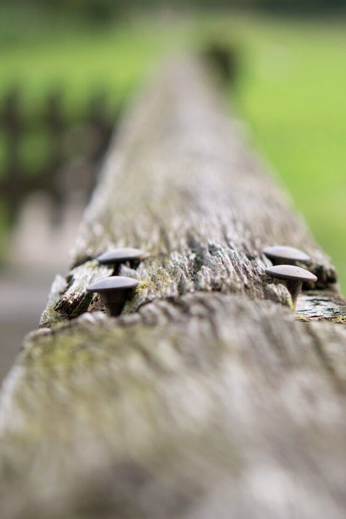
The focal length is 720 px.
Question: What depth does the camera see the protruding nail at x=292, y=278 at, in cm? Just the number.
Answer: 18.3

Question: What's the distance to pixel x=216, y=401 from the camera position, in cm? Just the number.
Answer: 13.2

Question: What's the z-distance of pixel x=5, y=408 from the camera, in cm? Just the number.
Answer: 13.5

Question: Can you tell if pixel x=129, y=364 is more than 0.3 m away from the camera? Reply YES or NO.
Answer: NO

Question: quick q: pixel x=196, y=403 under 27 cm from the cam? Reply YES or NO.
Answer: YES

